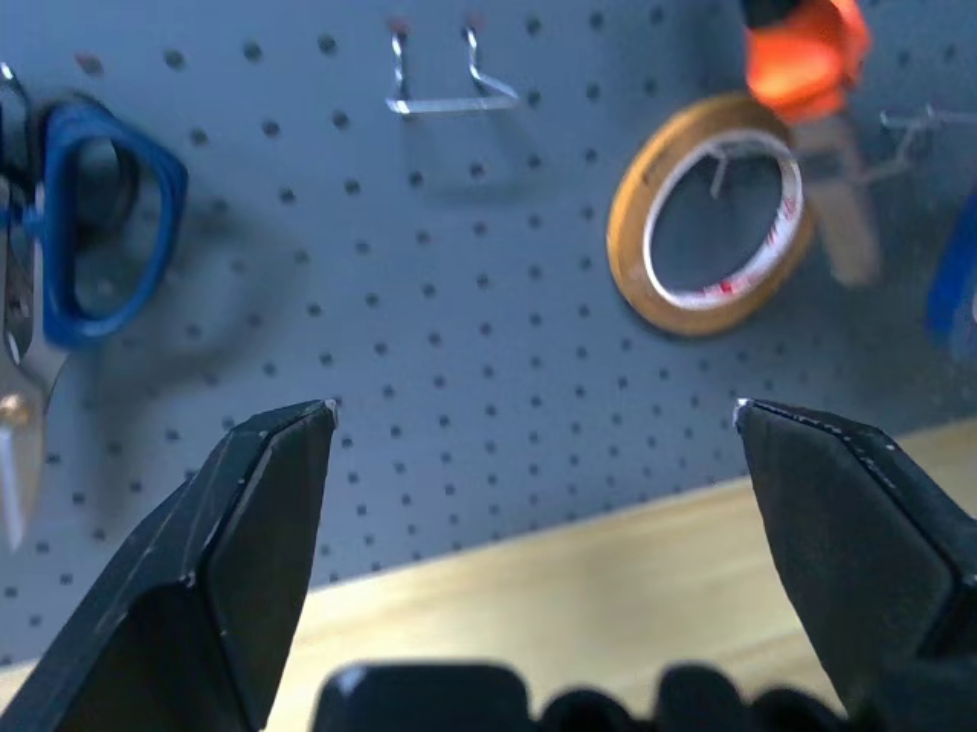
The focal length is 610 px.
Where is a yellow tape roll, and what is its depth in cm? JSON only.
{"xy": [730, 122], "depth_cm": 24.4}
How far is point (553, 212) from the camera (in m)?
0.256
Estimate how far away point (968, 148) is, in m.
0.291
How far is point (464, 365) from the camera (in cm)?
28.9
